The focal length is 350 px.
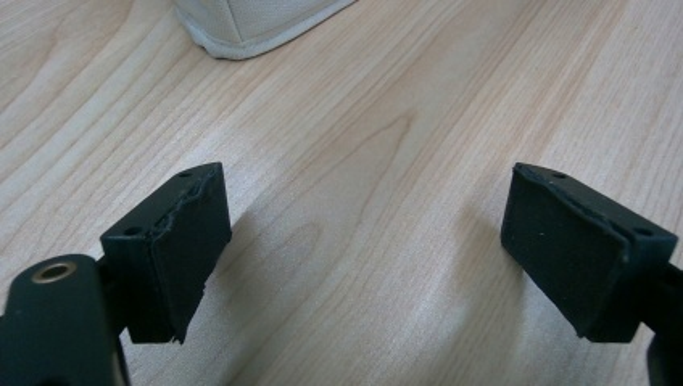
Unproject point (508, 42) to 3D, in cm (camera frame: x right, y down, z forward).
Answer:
(6.4, -5.8, 13.4)

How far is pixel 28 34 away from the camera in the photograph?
0.133 meters

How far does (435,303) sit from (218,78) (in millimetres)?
105

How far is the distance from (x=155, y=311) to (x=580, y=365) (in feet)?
0.330

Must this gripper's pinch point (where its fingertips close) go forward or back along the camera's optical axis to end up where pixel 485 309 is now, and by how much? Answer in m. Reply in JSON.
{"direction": "back", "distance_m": 0.017}

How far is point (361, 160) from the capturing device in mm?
113

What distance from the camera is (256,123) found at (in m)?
0.118

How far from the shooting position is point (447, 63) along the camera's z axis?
130 mm

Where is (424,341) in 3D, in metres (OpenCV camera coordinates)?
(0.022, 0.039, 0.091)

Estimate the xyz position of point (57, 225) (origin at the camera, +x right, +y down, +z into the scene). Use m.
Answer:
(-0.084, 0.010, 0.103)

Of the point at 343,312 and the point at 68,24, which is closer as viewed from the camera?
the point at 343,312

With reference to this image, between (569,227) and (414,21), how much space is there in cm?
10.5

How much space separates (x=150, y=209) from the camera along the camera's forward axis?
0.068 metres

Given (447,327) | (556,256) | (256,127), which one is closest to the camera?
(556,256)

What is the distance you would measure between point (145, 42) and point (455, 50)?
118mm

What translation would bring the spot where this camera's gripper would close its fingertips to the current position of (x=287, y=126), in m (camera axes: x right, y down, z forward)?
(-0.028, -0.024, 0.006)

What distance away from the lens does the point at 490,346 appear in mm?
90

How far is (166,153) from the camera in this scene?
11.3cm

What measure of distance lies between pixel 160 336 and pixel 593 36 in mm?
175

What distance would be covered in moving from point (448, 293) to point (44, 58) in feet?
0.534

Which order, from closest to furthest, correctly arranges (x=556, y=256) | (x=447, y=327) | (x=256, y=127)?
(x=556, y=256) < (x=447, y=327) < (x=256, y=127)

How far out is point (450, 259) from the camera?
100 mm

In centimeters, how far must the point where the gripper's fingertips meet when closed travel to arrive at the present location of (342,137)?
2.3

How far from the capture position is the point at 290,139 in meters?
0.116

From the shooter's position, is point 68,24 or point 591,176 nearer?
point 591,176

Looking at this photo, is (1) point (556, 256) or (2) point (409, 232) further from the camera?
(2) point (409, 232)

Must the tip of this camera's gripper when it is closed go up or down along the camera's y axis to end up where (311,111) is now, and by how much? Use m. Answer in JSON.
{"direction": "up", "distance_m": 0.030}
